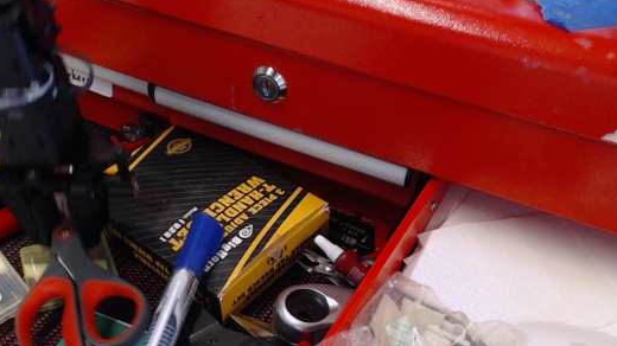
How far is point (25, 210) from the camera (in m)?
0.423
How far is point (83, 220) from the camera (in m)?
0.422
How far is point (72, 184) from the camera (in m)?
0.407
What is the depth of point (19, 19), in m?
0.348
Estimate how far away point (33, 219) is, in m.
0.432
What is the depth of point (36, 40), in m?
0.350
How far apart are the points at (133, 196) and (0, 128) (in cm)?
7.9
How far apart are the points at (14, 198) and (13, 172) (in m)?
0.015
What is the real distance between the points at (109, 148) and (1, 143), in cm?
6.5
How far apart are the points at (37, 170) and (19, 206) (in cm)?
3.5
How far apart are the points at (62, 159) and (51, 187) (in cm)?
2.6
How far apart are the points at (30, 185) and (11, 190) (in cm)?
1.2
